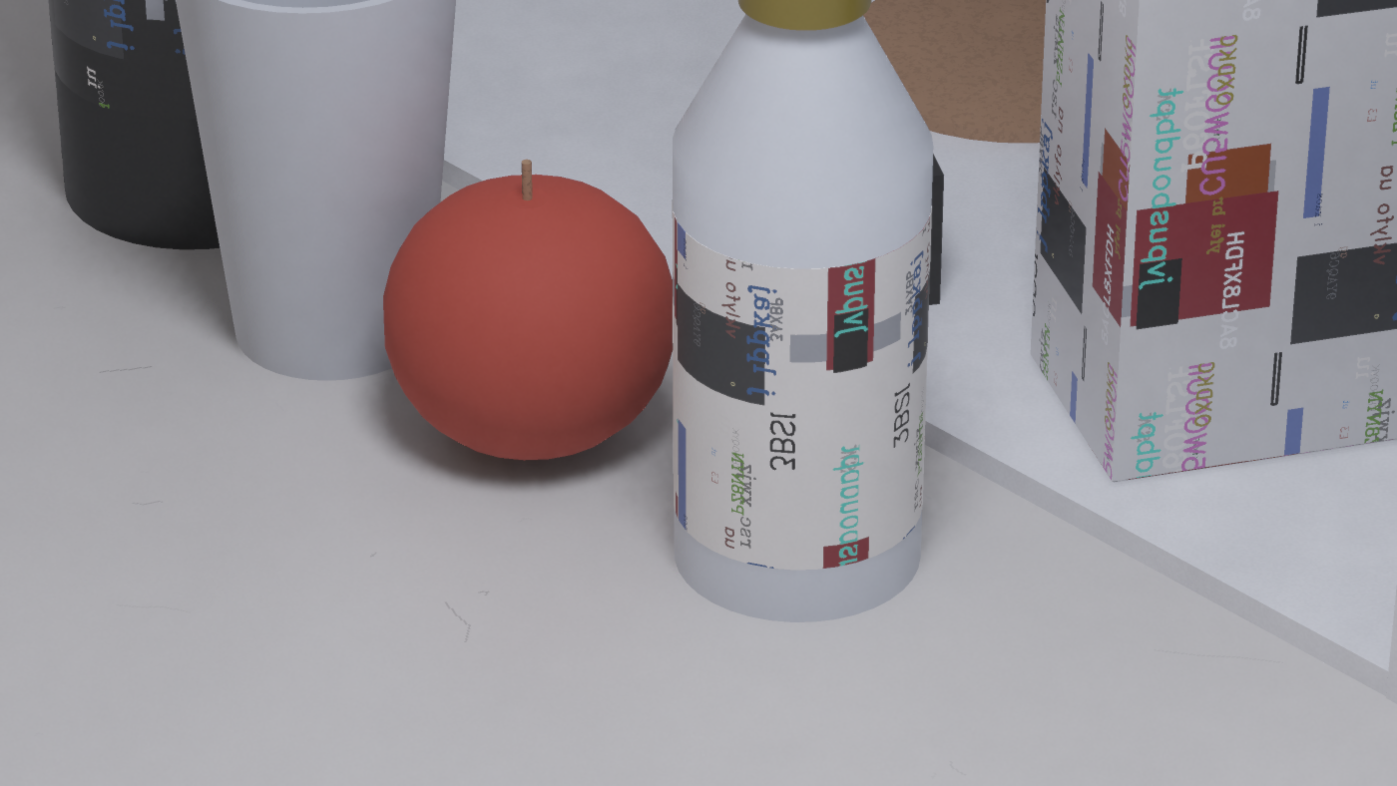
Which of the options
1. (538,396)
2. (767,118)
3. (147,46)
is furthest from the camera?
(147,46)

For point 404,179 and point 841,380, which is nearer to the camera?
point 841,380

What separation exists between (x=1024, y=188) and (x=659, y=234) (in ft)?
0.336

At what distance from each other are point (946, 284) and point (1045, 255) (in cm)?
6.0

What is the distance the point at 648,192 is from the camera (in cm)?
124.1

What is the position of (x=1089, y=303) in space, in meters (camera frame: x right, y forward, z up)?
(0.095, 1.114, 0.022)

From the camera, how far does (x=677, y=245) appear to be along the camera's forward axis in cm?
105.0

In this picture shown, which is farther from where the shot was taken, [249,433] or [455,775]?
[249,433]

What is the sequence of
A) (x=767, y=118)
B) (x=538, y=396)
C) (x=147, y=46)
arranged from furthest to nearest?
(x=147, y=46), (x=538, y=396), (x=767, y=118)

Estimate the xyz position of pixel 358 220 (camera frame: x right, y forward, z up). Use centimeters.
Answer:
(-8.5, 114.3, 4.3)

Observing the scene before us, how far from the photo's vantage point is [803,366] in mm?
1041

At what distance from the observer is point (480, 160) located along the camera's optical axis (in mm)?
1256

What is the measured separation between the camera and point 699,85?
1.293 meters

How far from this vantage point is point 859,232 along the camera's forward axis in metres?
1.026

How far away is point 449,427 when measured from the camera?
111.9 cm

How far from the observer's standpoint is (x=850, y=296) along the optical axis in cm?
103.4

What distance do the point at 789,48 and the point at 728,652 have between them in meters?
0.147

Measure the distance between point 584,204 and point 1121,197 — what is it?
5.23 inches

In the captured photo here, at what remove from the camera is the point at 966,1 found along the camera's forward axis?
132.9cm

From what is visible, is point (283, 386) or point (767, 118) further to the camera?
point (283, 386)

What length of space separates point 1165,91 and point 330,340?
23.4cm

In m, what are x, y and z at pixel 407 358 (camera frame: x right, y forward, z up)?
(-0.071, 1.114, 0.008)

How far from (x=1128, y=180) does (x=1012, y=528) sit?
0.096 metres
